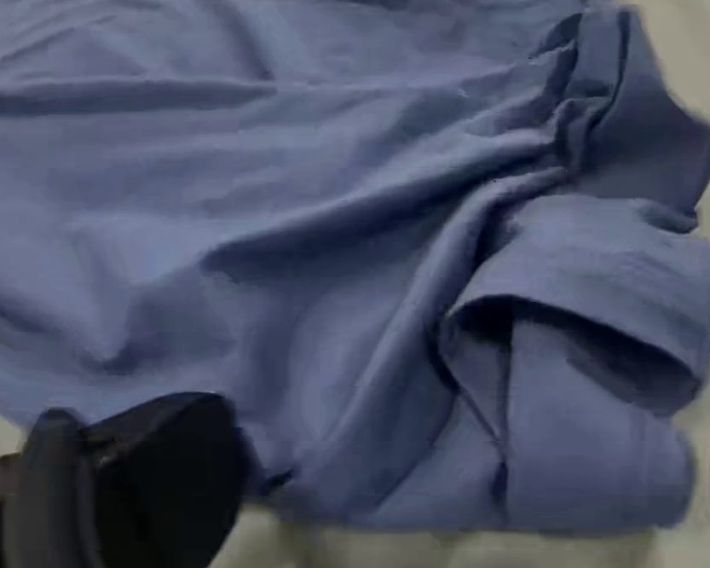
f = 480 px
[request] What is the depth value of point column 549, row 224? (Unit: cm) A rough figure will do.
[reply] 12
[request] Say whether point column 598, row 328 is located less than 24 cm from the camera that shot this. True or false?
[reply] true
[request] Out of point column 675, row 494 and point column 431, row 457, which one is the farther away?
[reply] point column 431, row 457
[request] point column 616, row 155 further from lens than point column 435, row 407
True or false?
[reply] true
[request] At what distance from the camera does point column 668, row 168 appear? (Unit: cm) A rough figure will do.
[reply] 13
